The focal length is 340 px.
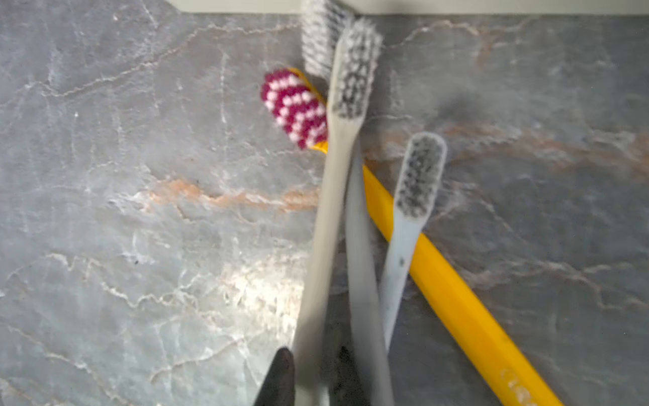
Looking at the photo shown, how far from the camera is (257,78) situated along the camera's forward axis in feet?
0.35

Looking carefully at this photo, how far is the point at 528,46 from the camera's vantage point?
0.291ft

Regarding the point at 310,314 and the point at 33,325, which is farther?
the point at 33,325

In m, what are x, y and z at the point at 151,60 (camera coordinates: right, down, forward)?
(-0.063, -0.049, 0.116)

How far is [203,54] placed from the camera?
0.11m

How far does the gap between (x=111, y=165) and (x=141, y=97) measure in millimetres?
28

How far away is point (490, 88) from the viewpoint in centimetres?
9.2

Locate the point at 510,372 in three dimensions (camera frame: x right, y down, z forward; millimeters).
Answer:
(49, 41, 96)

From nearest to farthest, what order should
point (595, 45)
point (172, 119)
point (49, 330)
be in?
point (595, 45) → point (172, 119) → point (49, 330)

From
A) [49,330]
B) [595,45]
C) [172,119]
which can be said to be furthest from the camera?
[49,330]

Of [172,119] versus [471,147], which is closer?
[471,147]

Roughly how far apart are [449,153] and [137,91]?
11.0cm

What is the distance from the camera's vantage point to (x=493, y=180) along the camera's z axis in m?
0.10

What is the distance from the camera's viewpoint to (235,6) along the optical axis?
100 mm

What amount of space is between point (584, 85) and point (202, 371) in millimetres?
146

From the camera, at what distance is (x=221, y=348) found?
12.4 cm

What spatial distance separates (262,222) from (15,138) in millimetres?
119

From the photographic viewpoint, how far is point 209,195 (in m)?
0.12

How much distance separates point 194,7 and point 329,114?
5.8 cm

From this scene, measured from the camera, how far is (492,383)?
0.323 ft

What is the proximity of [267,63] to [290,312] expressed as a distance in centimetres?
7.7

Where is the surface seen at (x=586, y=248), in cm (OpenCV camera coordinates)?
(6.8, 1.1, 9.2)

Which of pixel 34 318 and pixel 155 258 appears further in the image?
pixel 34 318
